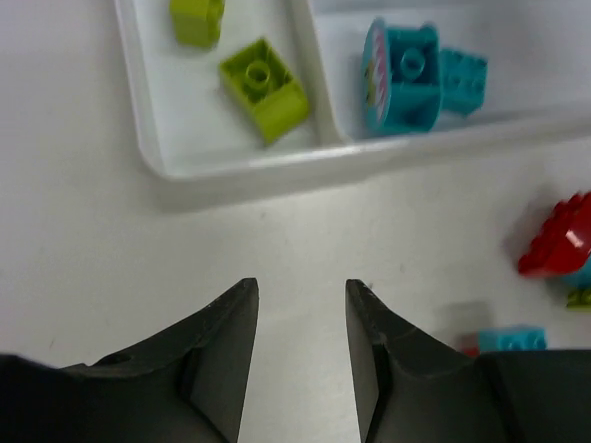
(1) State whether the white tray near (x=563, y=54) appears left or right of the gripper.
Solution: My answer: right.
(2) How deep is the white tray relative to the fingertips, in the gripper's pointing direction? [millimeters]
Solution: 202 mm or so.
